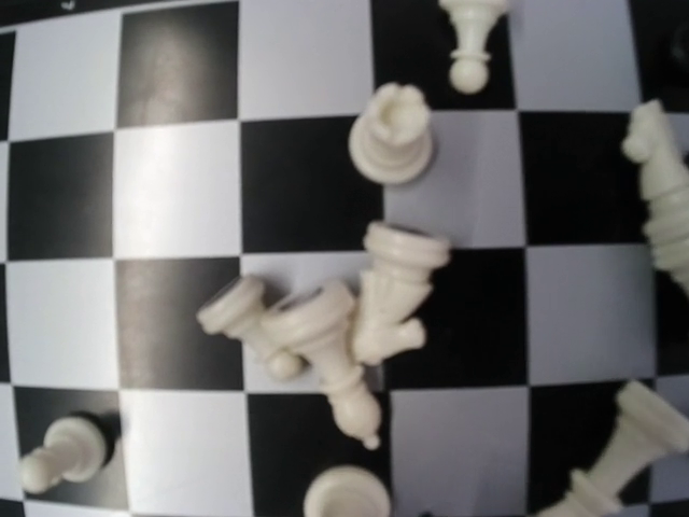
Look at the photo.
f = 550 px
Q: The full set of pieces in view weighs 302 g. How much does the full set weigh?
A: The full set weighs 302 g.
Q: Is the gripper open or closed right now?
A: I can't tell, since the gripper isn't clearly visible in this photo.
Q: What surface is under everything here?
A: A glossy board with alternating black and white squares.
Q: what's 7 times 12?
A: 84
Q: What is the true 3D distance from point (297,326) to the rook @ (392,135)? No need to be exact. Reply in plain English.
A: distance from point (297,326) to the rook @ (392,135) is roughly 4 cm
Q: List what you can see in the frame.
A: Checkered board, several white chess pieces
